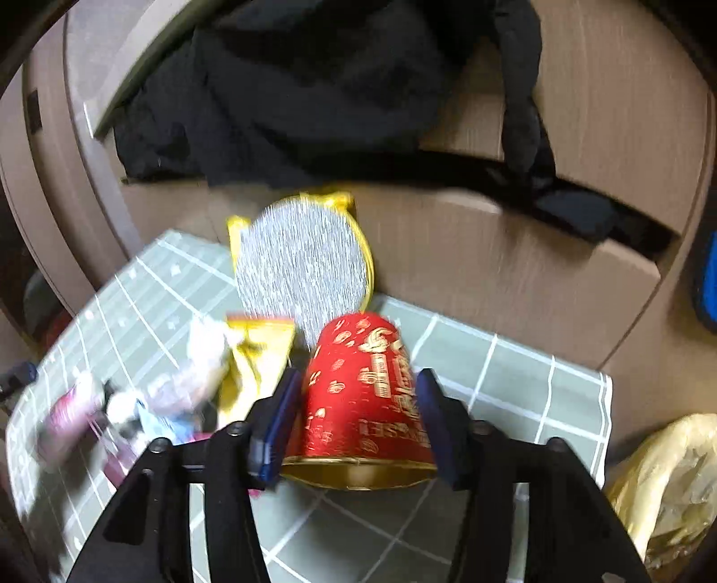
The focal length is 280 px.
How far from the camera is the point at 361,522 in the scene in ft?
0.364

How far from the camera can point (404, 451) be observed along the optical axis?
85 millimetres

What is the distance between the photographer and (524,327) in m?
0.162

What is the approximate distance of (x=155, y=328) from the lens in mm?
229

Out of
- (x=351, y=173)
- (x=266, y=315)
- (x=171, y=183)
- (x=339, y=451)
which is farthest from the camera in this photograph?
(x=171, y=183)

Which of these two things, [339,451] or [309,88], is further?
[309,88]

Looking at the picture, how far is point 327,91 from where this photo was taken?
11.9 cm

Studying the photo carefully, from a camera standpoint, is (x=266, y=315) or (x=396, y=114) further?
(x=266, y=315)

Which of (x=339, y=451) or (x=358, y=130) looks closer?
(x=339, y=451)

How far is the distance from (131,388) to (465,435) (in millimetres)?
261

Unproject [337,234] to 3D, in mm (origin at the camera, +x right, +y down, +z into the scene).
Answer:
(-12, -43, 170)

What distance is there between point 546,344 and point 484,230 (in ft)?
0.311

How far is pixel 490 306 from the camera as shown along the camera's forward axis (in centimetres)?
16.9

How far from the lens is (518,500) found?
0.338 ft

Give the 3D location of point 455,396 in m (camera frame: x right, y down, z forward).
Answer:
(0.060, 0.056, 0.154)

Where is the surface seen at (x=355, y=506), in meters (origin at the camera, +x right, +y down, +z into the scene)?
(-0.001, 0.107, 0.118)

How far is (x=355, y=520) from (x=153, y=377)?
0.649 ft

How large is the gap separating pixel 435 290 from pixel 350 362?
0.096 m

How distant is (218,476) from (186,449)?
0.026m

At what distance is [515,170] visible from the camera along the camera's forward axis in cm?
9.4

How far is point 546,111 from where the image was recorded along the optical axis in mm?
79

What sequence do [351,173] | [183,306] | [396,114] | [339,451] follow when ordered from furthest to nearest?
[183,306] > [351,173] > [396,114] > [339,451]

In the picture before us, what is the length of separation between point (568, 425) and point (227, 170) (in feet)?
0.905
